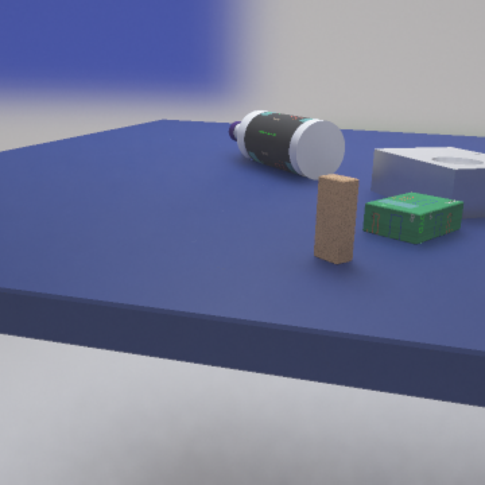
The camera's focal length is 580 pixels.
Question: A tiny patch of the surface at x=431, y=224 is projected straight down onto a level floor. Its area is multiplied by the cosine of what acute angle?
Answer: ~90°

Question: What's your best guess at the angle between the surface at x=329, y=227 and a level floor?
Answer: ~90°

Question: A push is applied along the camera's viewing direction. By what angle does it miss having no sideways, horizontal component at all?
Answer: ~73°

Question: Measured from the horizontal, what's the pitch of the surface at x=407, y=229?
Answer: ~90°

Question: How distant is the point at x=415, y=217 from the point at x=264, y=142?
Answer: ~32 cm

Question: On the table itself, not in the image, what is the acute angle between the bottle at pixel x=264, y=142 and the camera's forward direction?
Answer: ~28°

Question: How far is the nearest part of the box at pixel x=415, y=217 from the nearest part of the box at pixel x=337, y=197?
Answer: ~7 cm

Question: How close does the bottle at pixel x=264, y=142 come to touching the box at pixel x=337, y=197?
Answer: ~27 cm

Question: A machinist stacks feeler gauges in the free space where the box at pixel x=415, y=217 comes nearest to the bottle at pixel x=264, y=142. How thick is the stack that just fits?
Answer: ~18 cm

